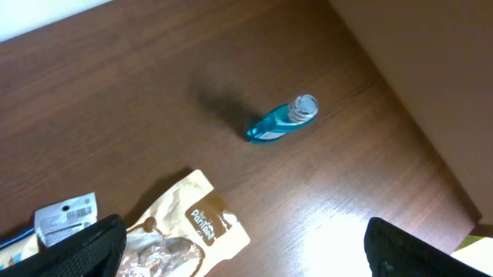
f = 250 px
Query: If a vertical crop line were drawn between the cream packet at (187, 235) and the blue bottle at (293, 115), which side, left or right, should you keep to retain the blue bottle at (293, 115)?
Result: right
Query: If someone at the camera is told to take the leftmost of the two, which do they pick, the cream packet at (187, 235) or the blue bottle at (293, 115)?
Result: the cream packet
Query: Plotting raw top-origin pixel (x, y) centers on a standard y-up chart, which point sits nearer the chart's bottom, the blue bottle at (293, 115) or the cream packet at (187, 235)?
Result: the blue bottle
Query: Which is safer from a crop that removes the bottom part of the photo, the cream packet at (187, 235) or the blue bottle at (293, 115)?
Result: the blue bottle
